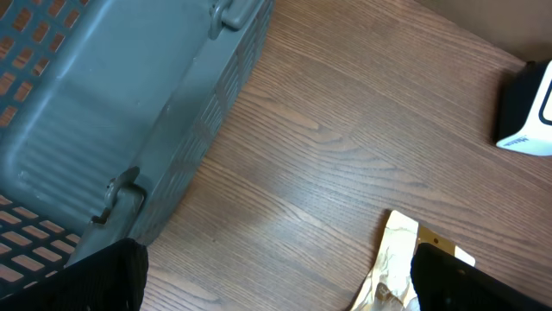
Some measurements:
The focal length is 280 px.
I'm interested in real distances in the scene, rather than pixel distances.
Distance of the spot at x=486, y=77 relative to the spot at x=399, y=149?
About 0.188 m
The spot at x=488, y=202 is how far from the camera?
About 0.425 m
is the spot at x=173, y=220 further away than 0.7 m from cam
No
